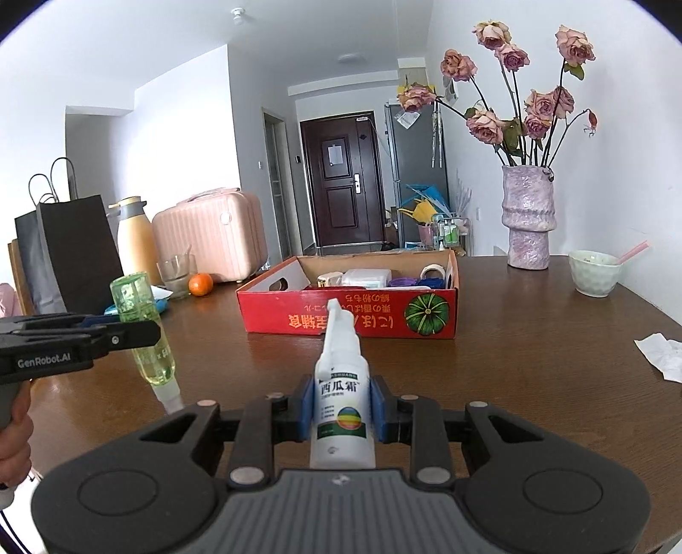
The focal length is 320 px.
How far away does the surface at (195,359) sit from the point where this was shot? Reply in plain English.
The picture puts the surface at (195,359) at a depth of 0.44 meters.
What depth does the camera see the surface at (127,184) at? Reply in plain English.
Relative to the camera, the surface at (127,184) sits at a depth of 2.95 meters.
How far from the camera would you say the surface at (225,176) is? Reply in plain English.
The distance from the camera to the surface at (225,176) is 2.78 meters.
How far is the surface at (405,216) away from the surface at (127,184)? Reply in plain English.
Taking depth into account, the surface at (405,216) and the surface at (127,184) are 3.28 meters apart.
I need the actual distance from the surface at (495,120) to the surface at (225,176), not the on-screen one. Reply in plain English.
Taking depth into account, the surface at (495,120) and the surface at (225,176) are 2.90 meters apart.
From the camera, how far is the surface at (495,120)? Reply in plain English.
The camera sees the surface at (495,120) at a depth of 0.44 meters.
